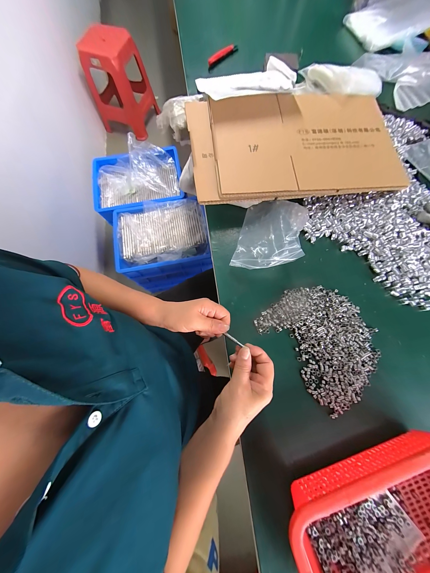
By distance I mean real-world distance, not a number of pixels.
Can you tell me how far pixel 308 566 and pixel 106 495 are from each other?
0.25 meters

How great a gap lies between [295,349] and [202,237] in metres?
0.61

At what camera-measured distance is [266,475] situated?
301 mm

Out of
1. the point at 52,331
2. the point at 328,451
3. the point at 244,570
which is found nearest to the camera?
the point at 52,331

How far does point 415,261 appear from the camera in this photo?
0.39 meters

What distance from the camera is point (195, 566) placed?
64.2cm

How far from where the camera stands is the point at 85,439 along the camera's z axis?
0.477 feet

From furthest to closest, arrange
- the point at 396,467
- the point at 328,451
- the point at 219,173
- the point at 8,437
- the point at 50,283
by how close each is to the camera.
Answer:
the point at 219,173 → the point at 328,451 → the point at 396,467 → the point at 50,283 → the point at 8,437

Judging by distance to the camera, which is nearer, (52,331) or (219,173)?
(52,331)

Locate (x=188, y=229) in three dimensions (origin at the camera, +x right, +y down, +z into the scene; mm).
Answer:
(-118, -252, 812)

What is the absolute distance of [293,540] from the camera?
20.9 centimetres

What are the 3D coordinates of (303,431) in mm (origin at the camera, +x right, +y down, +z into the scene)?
(156, 256, 324)

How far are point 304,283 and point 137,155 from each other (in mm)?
903

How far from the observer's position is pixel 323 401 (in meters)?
0.33

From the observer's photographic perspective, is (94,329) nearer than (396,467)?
Yes

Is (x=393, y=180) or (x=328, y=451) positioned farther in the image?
(x=393, y=180)

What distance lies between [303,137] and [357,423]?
0.59 m

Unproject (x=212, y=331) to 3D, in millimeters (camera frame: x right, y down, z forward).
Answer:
(-4, 75, 308)

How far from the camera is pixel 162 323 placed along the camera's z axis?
32.1cm

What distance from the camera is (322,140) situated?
0.42m

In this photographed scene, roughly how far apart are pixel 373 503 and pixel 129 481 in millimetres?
399

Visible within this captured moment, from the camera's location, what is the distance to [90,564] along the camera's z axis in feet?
0.41

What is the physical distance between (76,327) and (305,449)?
0.40m
